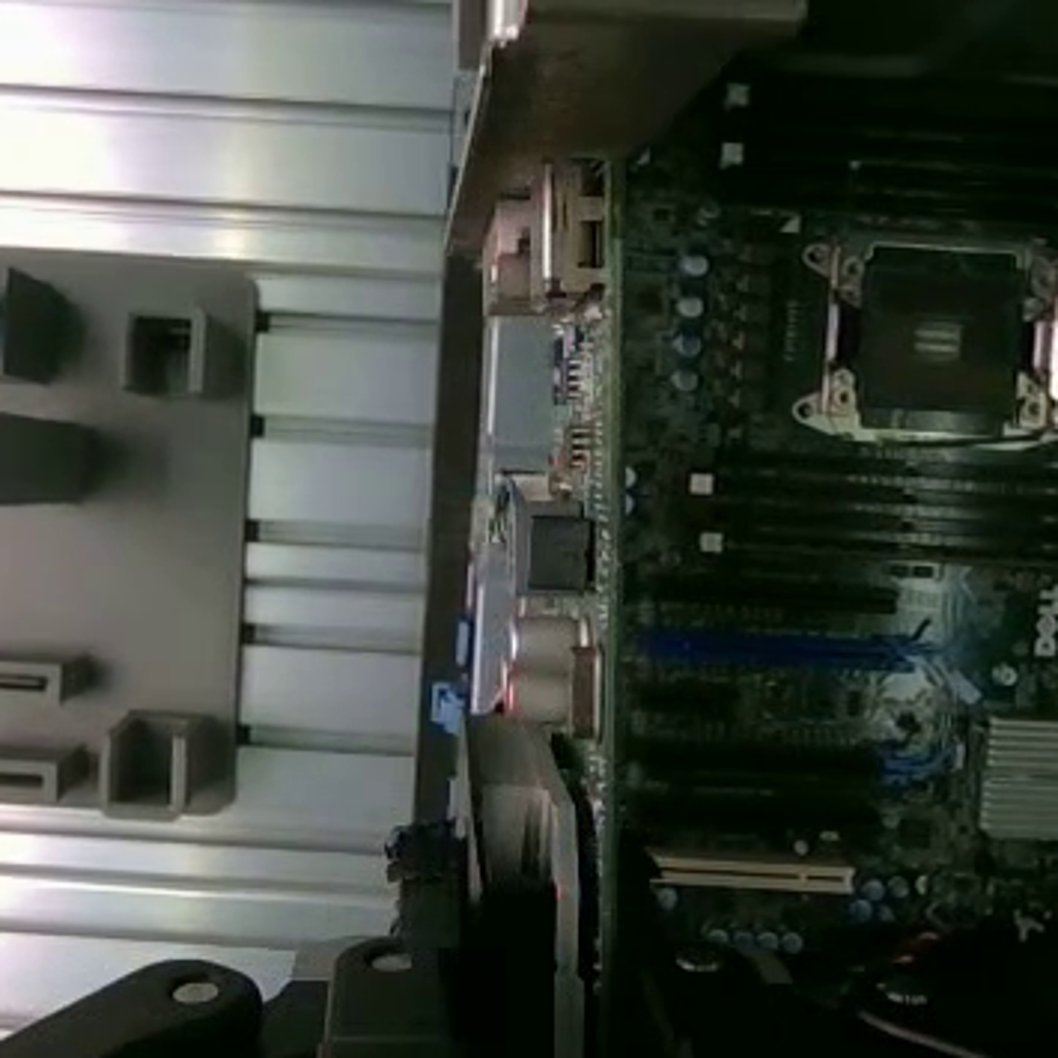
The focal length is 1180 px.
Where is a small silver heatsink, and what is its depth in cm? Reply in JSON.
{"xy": [1038, 758], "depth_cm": 42.8}
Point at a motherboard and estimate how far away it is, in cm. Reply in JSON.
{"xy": [940, 382], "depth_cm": 42.4}
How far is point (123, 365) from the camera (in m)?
0.401
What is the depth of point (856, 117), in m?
0.420
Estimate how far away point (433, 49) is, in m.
0.437
